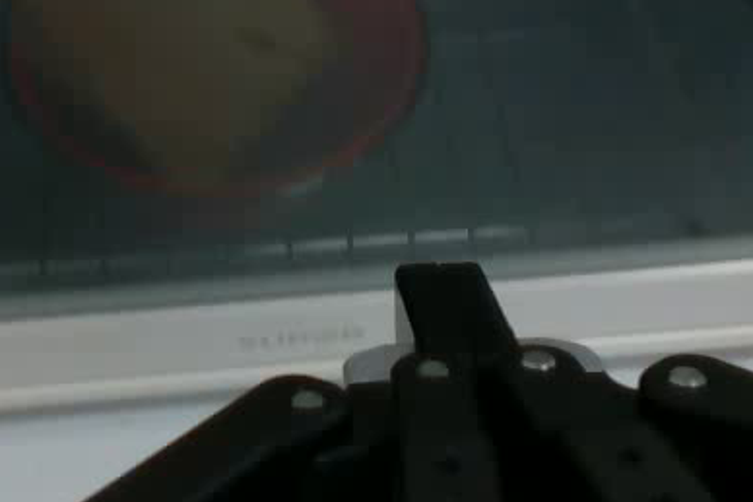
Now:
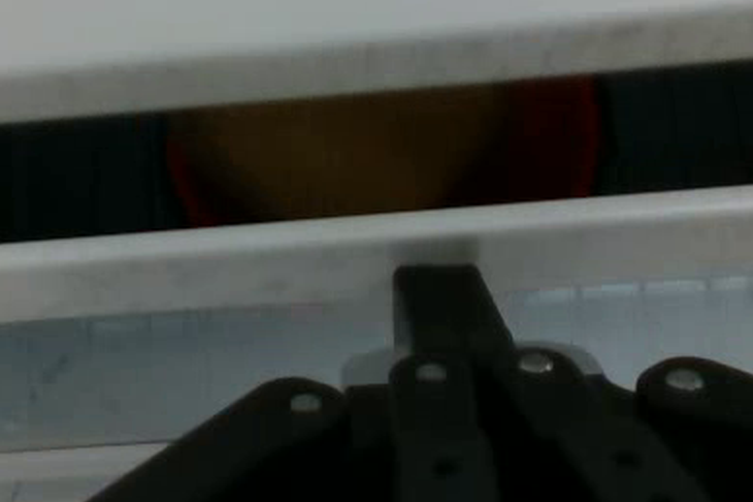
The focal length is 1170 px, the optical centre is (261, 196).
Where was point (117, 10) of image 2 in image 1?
out of view
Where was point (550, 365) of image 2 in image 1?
on the gripper
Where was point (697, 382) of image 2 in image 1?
on the gripper
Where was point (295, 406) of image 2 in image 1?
on the gripper
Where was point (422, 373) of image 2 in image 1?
on the gripper
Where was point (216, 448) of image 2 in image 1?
on the gripper
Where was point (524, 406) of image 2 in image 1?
on the gripper
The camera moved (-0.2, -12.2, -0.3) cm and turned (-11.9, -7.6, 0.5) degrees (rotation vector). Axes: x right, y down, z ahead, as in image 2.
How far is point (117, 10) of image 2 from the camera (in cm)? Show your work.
Same point in image 1: out of view, so can't triangulate
Estimated depth ≈ 19.1 cm
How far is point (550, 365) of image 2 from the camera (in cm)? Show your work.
Same point in image 1: it moves with the camera, so can't triangulate
Estimated depth ≈ 15.0 cm
